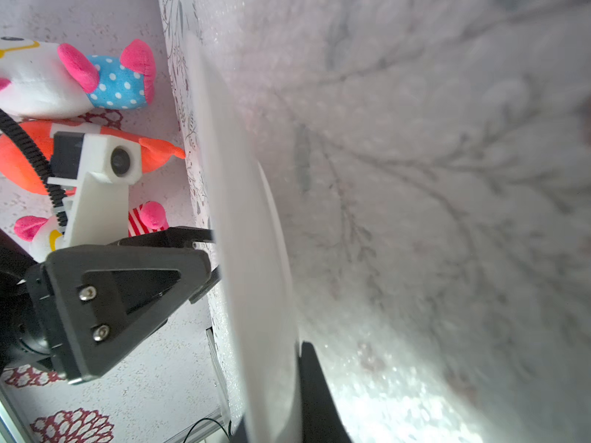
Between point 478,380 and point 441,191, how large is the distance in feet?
0.17

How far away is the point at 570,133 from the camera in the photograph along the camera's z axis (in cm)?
4.8

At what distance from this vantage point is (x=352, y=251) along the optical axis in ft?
0.34

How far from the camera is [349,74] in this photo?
0.287 ft

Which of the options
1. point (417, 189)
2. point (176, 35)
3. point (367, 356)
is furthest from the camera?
point (176, 35)

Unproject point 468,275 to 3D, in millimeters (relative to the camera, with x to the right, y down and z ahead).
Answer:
(47, 13, 68)

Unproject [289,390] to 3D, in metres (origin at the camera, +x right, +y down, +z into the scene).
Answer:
(-0.002, 0.046, 0.073)

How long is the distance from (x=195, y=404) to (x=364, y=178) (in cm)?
84.7

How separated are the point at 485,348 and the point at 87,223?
0.20m

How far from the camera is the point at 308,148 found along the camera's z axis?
0.379ft

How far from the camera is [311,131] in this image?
0.11m

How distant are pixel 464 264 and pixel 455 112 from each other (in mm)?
38

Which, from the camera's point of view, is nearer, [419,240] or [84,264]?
[419,240]

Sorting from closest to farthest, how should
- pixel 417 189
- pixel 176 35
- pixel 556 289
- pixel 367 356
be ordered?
pixel 556 289 → pixel 417 189 → pixel 367 356 → pixel 176 35

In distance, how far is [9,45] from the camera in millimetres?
264

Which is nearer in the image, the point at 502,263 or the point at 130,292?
the point at 502,263

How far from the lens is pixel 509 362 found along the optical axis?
6.4 cm

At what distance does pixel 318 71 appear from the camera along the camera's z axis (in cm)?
10.0

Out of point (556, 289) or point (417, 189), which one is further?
point (417, 189)

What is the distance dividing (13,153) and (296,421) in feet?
1.41

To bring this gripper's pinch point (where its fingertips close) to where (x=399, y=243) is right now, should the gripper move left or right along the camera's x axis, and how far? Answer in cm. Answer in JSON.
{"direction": "right", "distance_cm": 3.7}

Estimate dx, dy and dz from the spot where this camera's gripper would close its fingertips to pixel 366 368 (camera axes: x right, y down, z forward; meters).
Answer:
(0.034, 0.012, 0.017)

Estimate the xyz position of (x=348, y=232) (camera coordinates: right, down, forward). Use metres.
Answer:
(0.022, 0.004, 0.104)

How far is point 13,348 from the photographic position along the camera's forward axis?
149 mm

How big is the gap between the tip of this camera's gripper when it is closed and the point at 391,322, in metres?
0.04

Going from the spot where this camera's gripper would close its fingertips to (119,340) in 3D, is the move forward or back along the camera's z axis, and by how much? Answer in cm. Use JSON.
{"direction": "forward", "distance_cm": 2.2}

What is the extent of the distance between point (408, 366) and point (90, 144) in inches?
8.02
